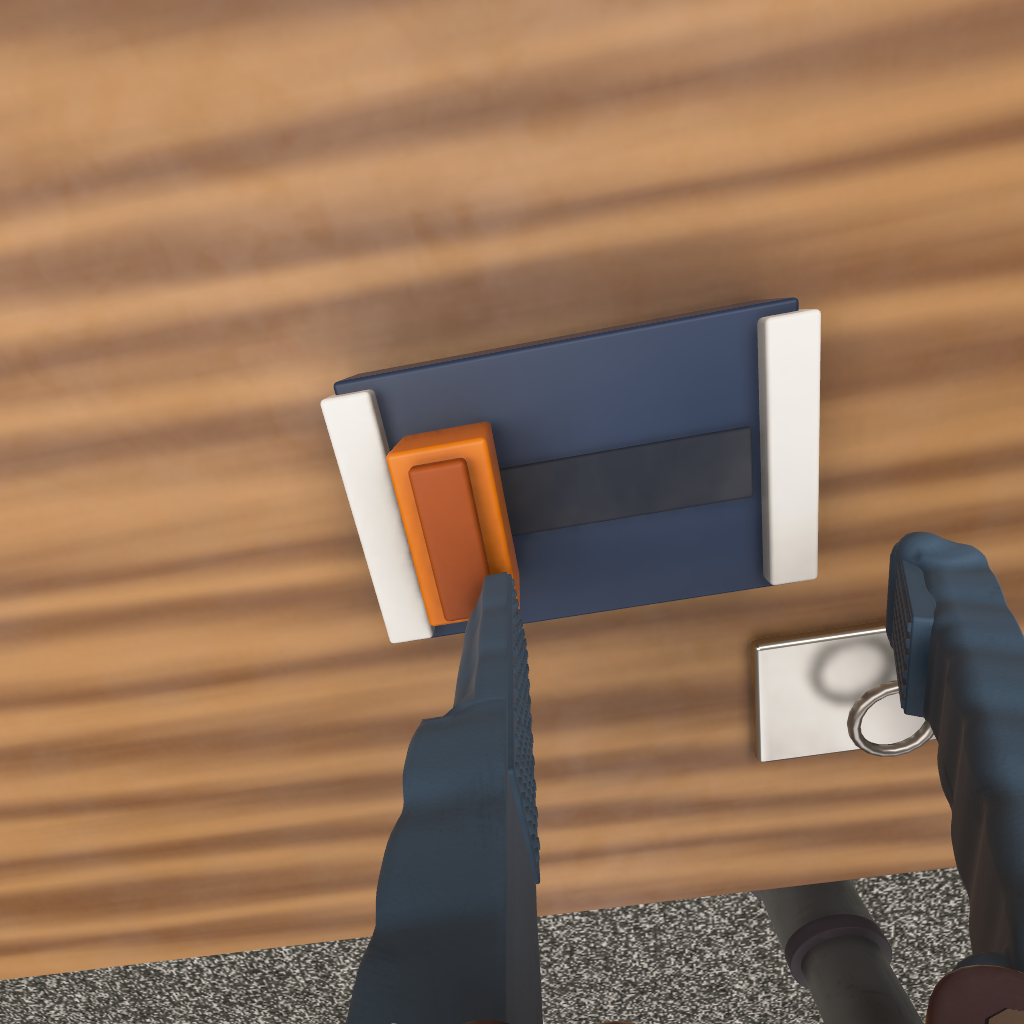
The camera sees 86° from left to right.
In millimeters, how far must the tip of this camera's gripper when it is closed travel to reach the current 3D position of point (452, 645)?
105

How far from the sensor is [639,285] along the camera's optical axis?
23.2 cm

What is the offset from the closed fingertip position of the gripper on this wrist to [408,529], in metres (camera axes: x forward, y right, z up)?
(-0.003, -0.041, 0.031)

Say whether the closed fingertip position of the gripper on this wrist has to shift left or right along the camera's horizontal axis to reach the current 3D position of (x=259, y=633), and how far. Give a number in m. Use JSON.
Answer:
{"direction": "left", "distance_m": 0.138}

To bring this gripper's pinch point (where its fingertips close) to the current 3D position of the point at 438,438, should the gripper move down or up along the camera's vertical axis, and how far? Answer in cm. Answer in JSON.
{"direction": "up", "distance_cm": 6.4}

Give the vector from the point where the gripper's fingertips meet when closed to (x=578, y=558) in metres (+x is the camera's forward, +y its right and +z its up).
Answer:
(0.036, 0.026, 0.017)

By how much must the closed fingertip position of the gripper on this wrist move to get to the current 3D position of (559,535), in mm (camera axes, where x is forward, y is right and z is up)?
(33, 17, 27)

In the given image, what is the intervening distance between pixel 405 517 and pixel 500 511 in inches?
1.35

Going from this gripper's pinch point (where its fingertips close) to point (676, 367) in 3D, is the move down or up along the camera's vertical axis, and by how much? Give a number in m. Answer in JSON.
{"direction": "up", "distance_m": 0.093}

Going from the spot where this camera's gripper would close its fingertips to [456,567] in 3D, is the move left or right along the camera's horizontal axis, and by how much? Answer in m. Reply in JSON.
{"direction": "left", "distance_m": 0.023}

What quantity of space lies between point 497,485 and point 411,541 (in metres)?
0.038

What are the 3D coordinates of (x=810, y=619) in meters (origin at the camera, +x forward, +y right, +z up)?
(0.287, 0.157, -0.057)

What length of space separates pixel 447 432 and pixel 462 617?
0.229ft

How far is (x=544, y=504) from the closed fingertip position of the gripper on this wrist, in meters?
0.048

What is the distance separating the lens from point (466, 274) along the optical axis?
9.08 inches

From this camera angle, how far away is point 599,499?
0.224 metres

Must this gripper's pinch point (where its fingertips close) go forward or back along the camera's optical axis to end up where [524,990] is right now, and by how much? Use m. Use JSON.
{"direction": "back", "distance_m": 0.113}

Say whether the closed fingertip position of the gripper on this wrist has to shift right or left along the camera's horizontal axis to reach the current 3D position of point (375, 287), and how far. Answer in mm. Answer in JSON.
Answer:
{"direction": "left", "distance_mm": 62}

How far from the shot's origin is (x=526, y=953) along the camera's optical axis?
3.75 inches

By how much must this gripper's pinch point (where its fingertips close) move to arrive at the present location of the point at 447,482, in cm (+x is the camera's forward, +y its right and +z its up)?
(-1.7, -2.5, 4.7)
